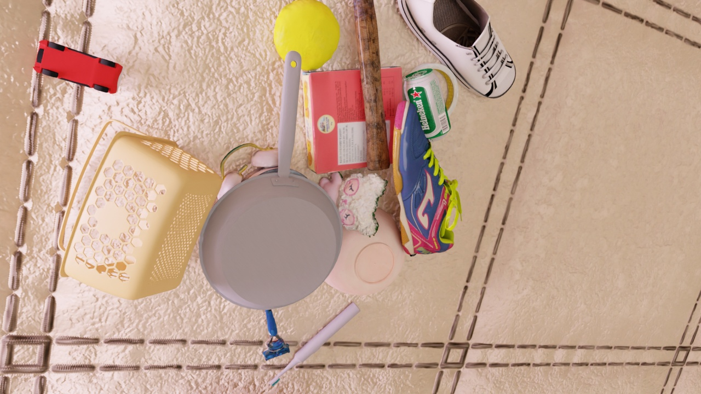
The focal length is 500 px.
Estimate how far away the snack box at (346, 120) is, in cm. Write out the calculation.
Edges: (350, 69), (350, 169)
Real size across the view ≈ 14.7 cm
Size in the image = 169 - 69 = 100 px
Distance from the camera = focal length · real size / size in the image = 500 · 14.7 / 100 = 73.5 cm
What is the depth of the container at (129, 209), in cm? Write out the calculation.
Edges: (166, 140), (105, 292)
Real size across the view ≈ 20.0 cm
Size in the image = √((166 - 105)² + (292 - 140)²) = 164 px
Distance from the camera = focal length · real size / size in the image = 500 · 20.0 / 164 = 61.0 cm
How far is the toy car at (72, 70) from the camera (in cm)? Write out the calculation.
Edges: (36, 55), (118, 79)
Real size across the view ≈ 10.1 cm
Size in the image = √((118 - 36)² + (79 - 55)²) = 85 px
Distance from the camera = focal length · real size / size in the image = 500 · 10.1 / 85 = 59.4 cm
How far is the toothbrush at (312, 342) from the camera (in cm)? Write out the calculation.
Edges: (269, 384), (356, 306)
Real size across the view ≈ 19.2 cm
Size in the image = √((356 - 269)² + (384 - 306)²) = 117 px
Distance from the camera = focal length · real size / size in the image = 500 · 19.2 / 117 = 82.1 cm
